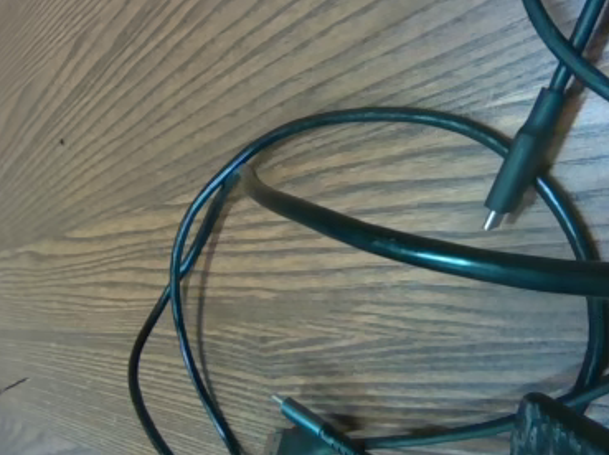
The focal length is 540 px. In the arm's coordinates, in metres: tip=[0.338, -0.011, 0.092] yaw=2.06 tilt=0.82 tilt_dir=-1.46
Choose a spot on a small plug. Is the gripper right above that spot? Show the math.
Small plug: pixel (525, 160)
Where the gripper would land: (488, 298)
Error right in the picture ≈ 0.013 m
Error up in the picture ≈ 0.044 m
Picture right, in the arm's axes = (cos(yaw), sin(yaw)) = (cos(2.06), sin(2.06)) = (-0.470, 0.883)
Picture up, in the arm's axes = (-sin(yaw), cos(yaw)) = (-0.883, -0.470)
Move = error right · picture right + error up · picture up = 0.013 · (-0.470, 0.883) + 0.044 · (-0.883, -0.470) = (-0.045, -0.009) m
Target = tip + move = (0.338, -0.011) + (-0.045, -0.009) = (0.293, -0.020) m
Distance to move = √((-0.045)² + (-0.009)²) = 0.046 m
Lined up (within 0.02 m)? 0.046 ≥ 0.02, so no
